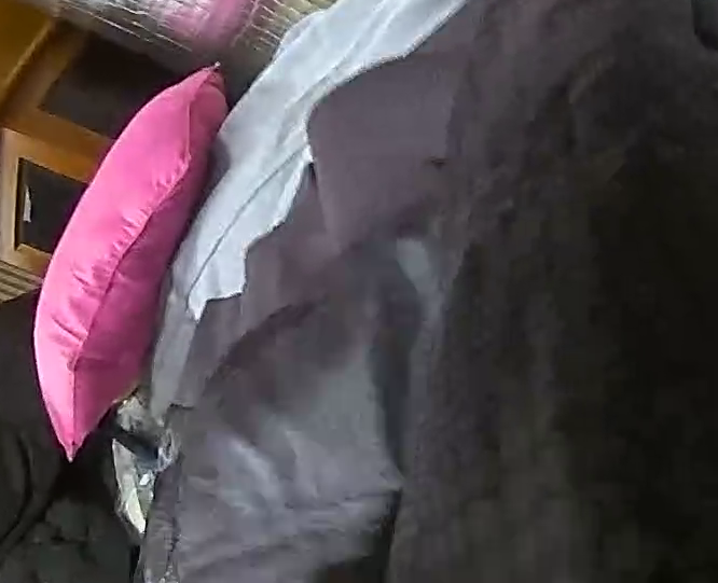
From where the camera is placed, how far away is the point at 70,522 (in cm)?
79.4

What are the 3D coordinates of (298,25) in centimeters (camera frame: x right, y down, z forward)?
(-7.3, -25.9, 62.1)

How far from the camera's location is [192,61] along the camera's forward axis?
108.3 centimetres

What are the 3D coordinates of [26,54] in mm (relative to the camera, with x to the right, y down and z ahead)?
(-591, -389, 974)

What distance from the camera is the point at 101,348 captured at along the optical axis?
0.697 metres

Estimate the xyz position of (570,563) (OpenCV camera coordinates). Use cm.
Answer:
(2.3, 3.1, 6.7)

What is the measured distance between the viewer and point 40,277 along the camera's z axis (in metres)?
1.292

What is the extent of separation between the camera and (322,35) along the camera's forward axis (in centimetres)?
55.8

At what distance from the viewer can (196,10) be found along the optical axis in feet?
3.247

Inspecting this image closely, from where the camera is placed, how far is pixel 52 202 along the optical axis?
1082 millimetres

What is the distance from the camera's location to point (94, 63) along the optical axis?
104.0cm

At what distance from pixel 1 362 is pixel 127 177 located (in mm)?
452

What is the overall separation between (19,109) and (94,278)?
1.640 feet

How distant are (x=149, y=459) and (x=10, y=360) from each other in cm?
27.1

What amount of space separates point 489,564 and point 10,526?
0.895m

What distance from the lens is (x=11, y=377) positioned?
2.835 ft
